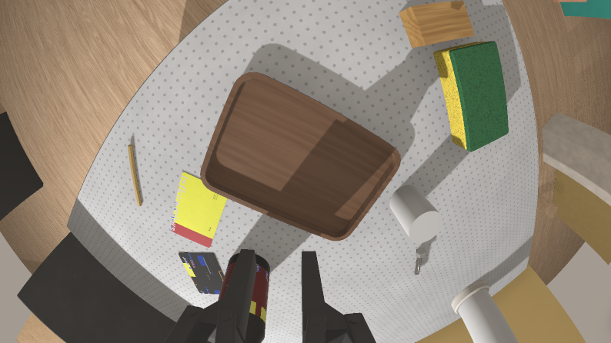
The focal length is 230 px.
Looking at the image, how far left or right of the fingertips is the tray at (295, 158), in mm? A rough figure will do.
8 millimeters to the right.
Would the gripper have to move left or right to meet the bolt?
Right.
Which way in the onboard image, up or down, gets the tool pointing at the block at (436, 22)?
Up.
